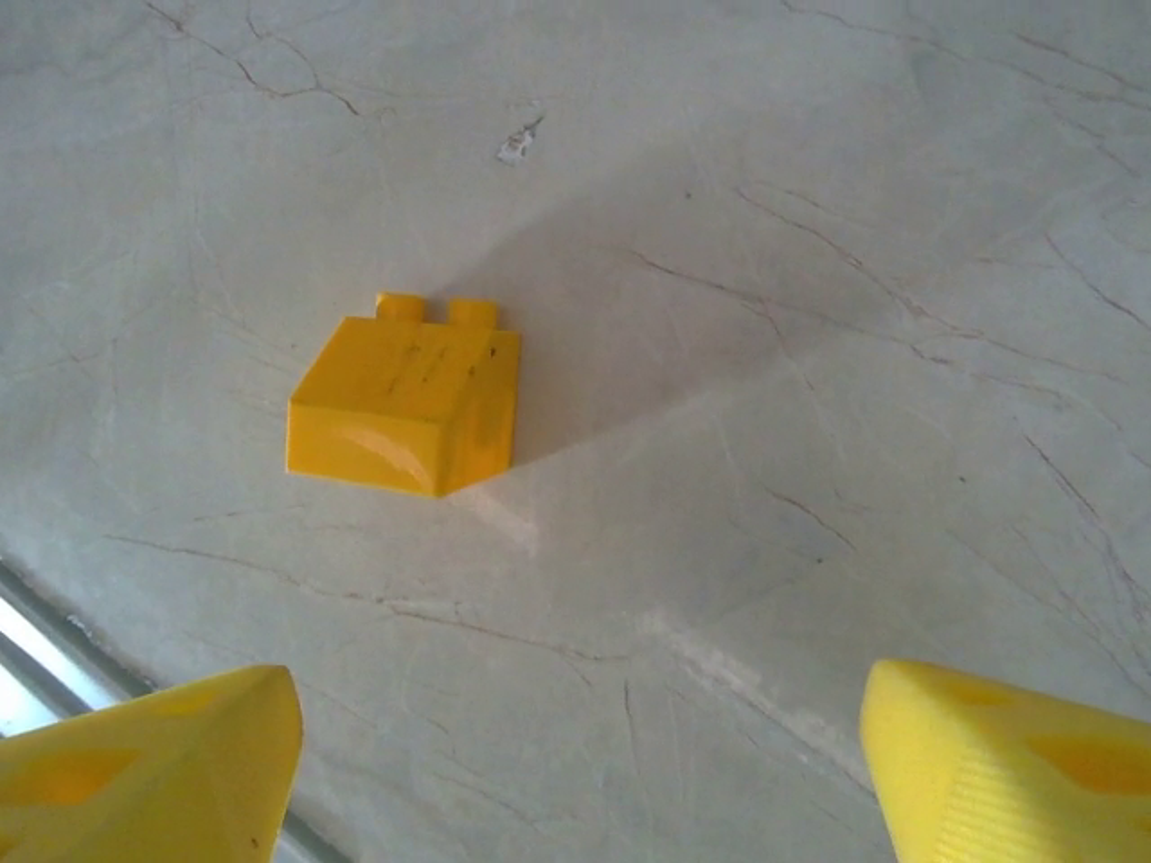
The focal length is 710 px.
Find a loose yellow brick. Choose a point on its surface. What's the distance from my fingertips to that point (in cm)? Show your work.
Where the fingertips would meet: at (578, 700), depth ≈ 9.3 cm
Loose yellow brick: at (405, 407), depth ≈ 11.9 cm
Forward = object depth - fingertip depth = 11.9 - 9.3 = 2.6 cm
Right of the fingertips ≈ -2.9 cm
Down from the fingertips ≈ -4.0 cm
Total distance = sqrt(forward^2 + right^2 + down^2) = sqrt(2.6^2 + (-2.9)^2 + (-4.0)^2) = 5.6 cm
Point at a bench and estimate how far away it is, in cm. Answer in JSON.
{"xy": [864, 270], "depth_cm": 12.3}
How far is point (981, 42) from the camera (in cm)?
11.4
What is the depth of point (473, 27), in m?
0.139
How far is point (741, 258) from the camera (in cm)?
12.9
